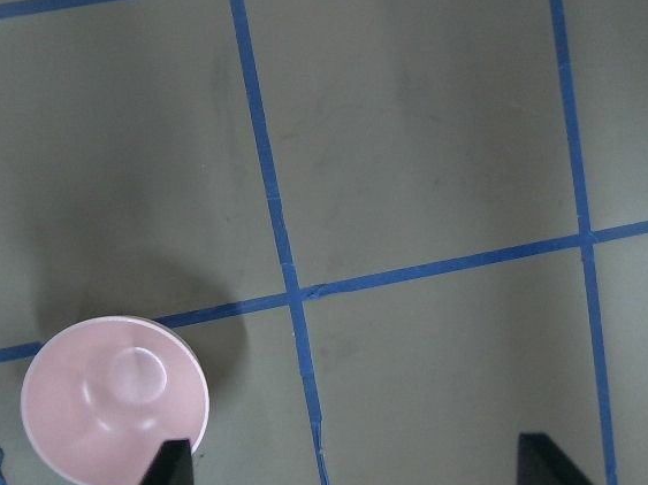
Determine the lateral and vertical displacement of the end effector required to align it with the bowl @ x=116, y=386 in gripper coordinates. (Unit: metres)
Left by 0.161 metres; down by 0.065 metres.
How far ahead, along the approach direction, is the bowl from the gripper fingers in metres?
~0.234 metres.
